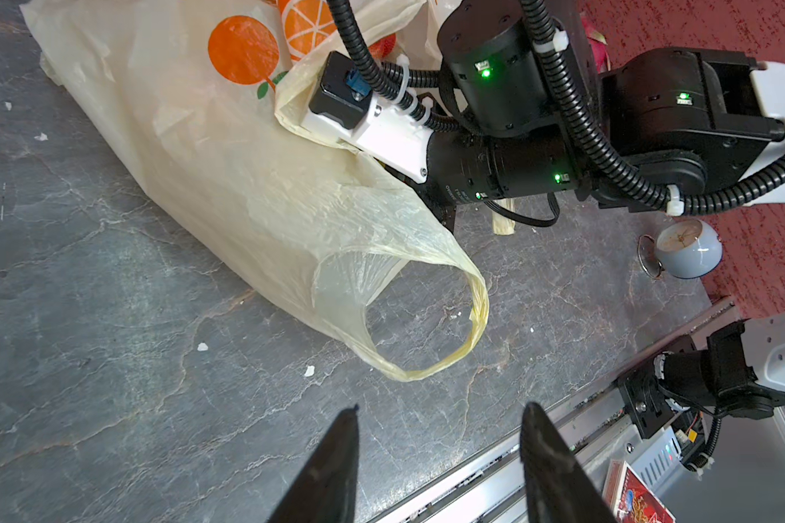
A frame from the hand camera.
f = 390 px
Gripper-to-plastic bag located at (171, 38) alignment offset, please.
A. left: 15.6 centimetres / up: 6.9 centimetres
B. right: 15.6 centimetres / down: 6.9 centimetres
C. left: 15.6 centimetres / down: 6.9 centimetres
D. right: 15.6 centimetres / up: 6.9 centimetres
A

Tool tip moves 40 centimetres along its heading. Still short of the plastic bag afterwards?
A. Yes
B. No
B

